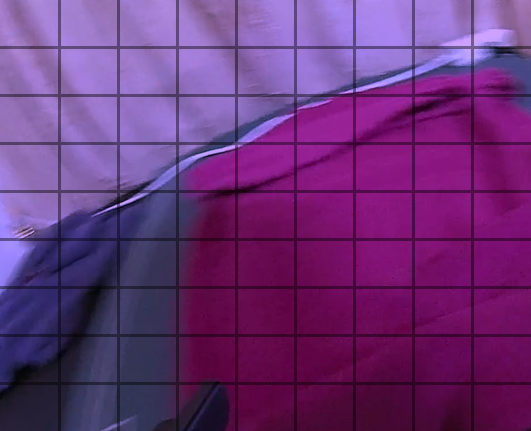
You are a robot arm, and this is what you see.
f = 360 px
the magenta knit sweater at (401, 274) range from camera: 6.9 inches
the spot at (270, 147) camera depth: 15.5 inches
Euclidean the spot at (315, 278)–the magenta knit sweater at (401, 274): 2.0 inches
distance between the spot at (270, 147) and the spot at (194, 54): 13.2 inches
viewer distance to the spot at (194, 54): 23.7 inches
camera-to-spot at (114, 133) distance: 25.6 inches
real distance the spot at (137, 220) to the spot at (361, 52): 19.6 inches
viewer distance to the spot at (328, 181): 11.6 inches
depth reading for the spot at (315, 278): 8.0 inches
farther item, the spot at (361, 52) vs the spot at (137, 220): The spot at (361, 52)
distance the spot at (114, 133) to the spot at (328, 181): 20.3 inches
